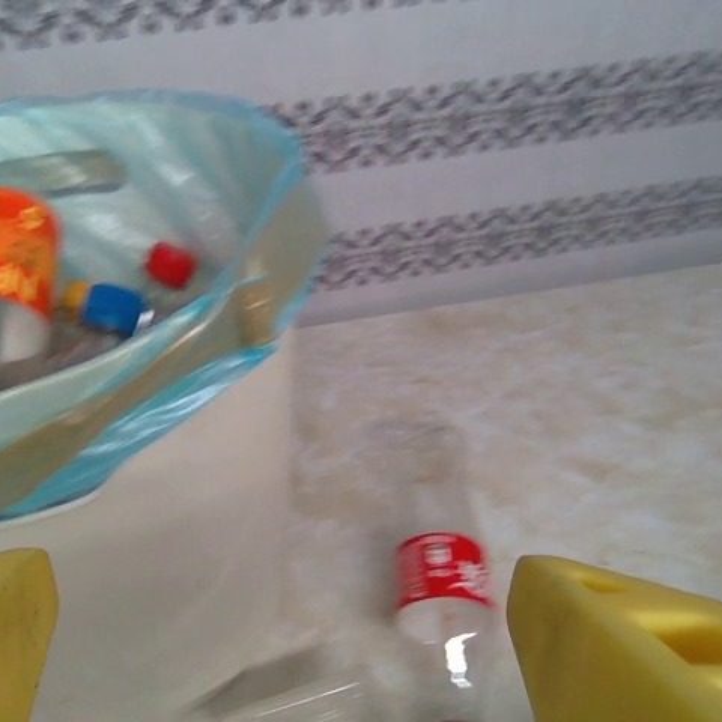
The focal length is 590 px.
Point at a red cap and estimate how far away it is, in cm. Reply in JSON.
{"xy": [172, 263], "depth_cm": 37.0}
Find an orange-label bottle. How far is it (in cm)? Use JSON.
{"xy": [5, 232], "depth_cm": 30.6}
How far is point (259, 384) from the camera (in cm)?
21.7
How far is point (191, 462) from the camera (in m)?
0.21
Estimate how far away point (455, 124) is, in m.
0.56
